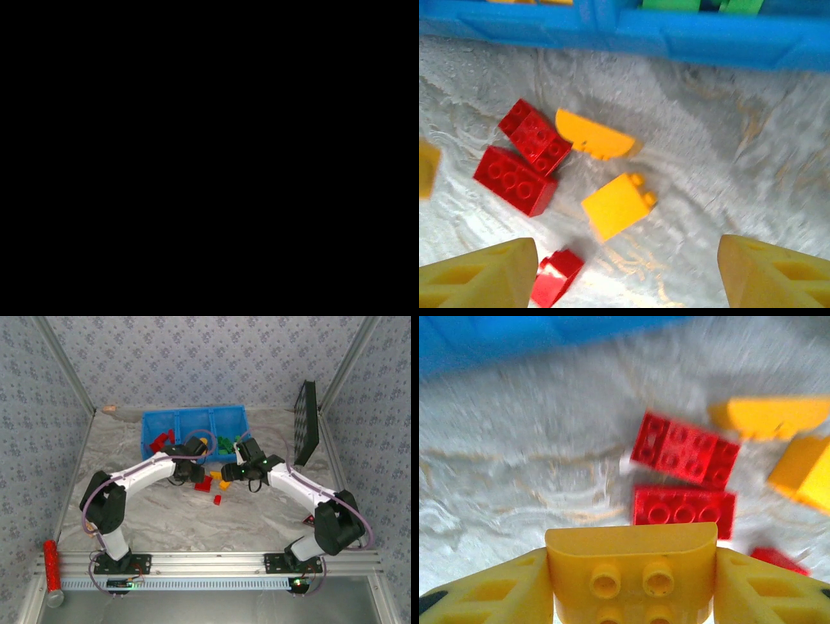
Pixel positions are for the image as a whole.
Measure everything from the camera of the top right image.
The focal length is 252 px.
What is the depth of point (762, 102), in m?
0.181
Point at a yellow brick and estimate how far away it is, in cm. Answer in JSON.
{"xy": [617, 205], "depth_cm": 16.9}
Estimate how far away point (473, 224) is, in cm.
23.2
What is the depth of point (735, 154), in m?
0.183
